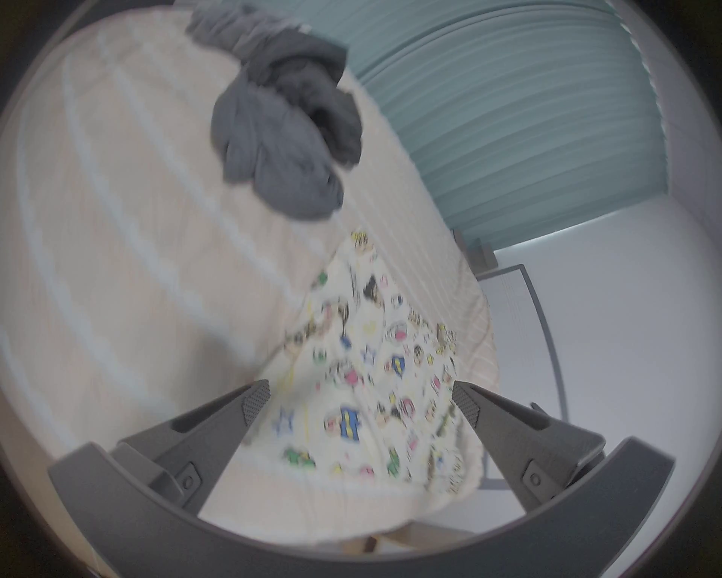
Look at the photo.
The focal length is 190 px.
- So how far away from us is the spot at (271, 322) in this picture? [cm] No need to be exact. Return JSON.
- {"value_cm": 18}
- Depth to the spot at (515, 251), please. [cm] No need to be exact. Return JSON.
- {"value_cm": 144}
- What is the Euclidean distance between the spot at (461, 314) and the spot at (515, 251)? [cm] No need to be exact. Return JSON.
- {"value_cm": 123}
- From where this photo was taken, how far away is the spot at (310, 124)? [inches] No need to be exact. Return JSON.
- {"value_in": 9}
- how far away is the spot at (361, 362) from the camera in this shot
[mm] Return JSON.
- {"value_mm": 254}
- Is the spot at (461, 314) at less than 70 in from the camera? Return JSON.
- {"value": true}
